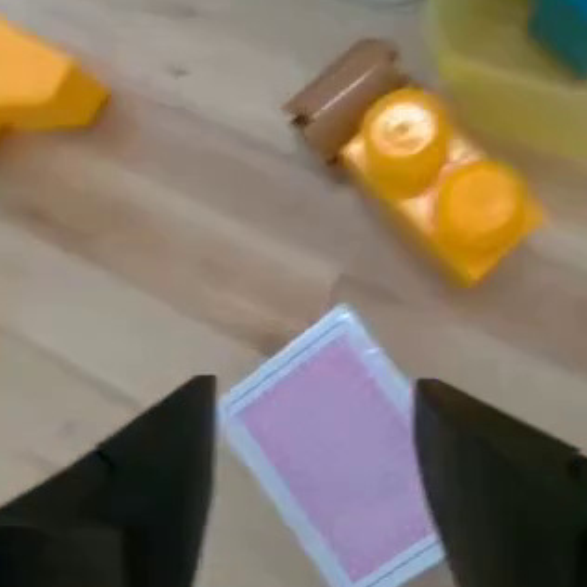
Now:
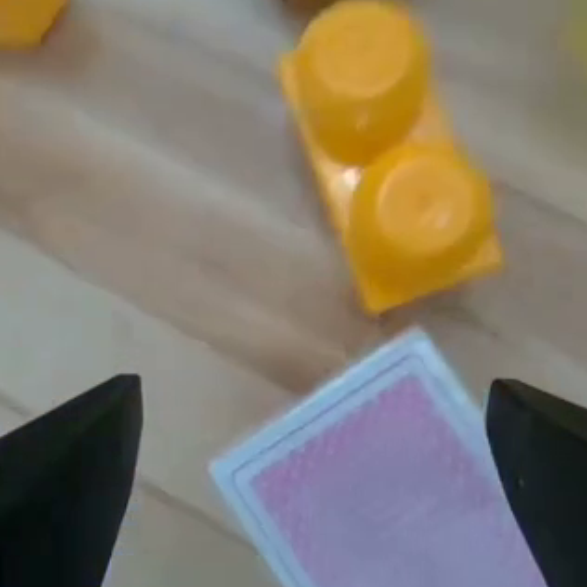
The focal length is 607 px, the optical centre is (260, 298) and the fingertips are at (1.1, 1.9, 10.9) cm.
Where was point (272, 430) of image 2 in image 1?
[251, 378]
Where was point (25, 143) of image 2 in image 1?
[86, 194]
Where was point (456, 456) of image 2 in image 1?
[373, 390]
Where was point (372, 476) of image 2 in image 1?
[318, 407]
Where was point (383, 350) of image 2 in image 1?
[323, 319]
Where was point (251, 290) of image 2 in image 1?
[239, 286]
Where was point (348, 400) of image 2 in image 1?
[300, 355]
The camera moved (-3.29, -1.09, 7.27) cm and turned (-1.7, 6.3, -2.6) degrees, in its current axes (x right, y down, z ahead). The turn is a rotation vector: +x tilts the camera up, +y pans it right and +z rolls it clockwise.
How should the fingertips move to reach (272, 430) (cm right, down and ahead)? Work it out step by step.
Same point in image 1: (251, 378)
Lens distortion: small
Corrected for the turn = (251, 378) rotated by (1.7, -6.3, 2.6) degrees = (181, 358)
Parallax in x = 181 − 272 = -91 px
Pixels from centre = 181 − 260 = -79 px
Depth = (focal length × move right − pixels from centre × move ahead) / parallax = (607 × (-3.29) − (-79) × 7.27) / (-91) = (-1997.03 − (-574.33)) / (-91) = -1422.7 / (-91) = 15.6 cm
Right of the camera = (x − centre x) × depth / focal length = (272 − 260) × 15.6 / 607 = 0.3 cm
Down from the camera = (y − centre y) × depth / focal length = (430 − 298) × 15.6 / 607 = 3.4 cm
From the fingertips = (right, down, depth) − fingertips = (0.3, 3.4, 15.6) − (1.1, 1.9, 10.9) = (-0.8, 1.5, 4.7) cm
Between the fingers? no
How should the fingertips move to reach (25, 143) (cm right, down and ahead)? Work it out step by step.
Same point in image 1: (86, 194)
Lens distortion: small
Corrected for the turn = (86, 194) rotated by (1.7, -6.3, 2.6) degrees = (15, 161)
Parallax in y = 161 − 143 = 18 px
Pixels from centre = 161 − 298 = -137 px
Depth = (focal length × move down − pixels from centre × move ahead) / parallax = (607 × (-1.09) − (-137) × 7.27) / 18 = (-661.63 − (-995.99)) / 18 = 334.36 / 18 = 18.6 cm
Right of the camera = (x − centre x) × depth / focal length = (25 − 260) × 18.6 / 607 = -7.2 cm
Down from the camera = (y − centre y) × depth / focal length = (143 − 298) × 18.6 / 607 = -4.7 cm
From the fingertips = (right, down, depth) − fingertips = (-7.2, -4.7, 18.6) − (1.1, 1.9, 10.9) = (-8.3, -6.6, 7.7) cm
Between the fingers? no
